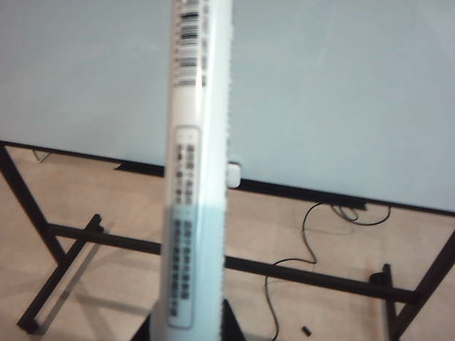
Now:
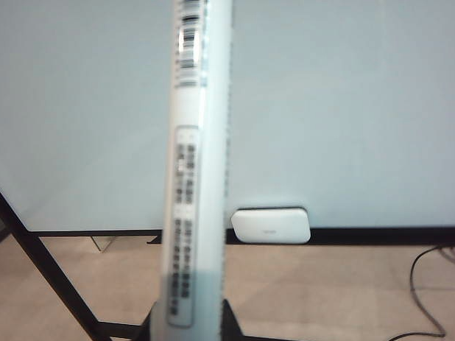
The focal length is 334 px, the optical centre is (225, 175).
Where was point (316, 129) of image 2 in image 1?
[258, 114]
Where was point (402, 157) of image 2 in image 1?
[307, 144]
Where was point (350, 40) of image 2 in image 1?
[291, 65]
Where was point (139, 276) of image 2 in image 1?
[78, 190]
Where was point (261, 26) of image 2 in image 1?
[237, 38]
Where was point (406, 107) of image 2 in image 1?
[315, 115]
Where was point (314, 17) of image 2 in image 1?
[273, 44]
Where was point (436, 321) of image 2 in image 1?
[313, 253]
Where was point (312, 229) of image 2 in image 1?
[242, 179]
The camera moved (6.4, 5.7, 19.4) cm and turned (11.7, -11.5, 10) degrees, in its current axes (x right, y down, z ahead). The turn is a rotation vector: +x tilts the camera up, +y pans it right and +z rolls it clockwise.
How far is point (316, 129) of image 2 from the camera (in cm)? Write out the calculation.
Same point in image 1: (258, 114)
Lens distortion: small
With the camera's turn undone = (258, 114) rotated by (-11.7, 11.5, -10) degrees = (321, 171)
Shift in y = 171 - 129 = 42 px
Pixels from centre = 171 - 175 = -4 px
Depth = (focal length × move down - pixels from centre × move ahead) / shift = (334 × 5.7 - (-4) × 19.4) / 42 = (1903.8 - (-77.6)) / 42 = 1981.4 / 42 = 47.2 cm
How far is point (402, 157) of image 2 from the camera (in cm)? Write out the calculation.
Same point in image 1: (307, 144)
Lens distortion: small
With the camera's turn undone = (307, 144) rotated by (-11.7, 11.5, -10) degrees = (381, 192)
Shift in y = 192 - 157 = 35 px
Pixels from centre = 192 - 175 = 17 px
Depth = (focal length × move down - pixels from centre × move ahead) / shift = (334 × 5.7 - 17 × 19.4) / 35 = (1903.8 - 329.8) / 35 = 1574 / 35 = 45.0 cm
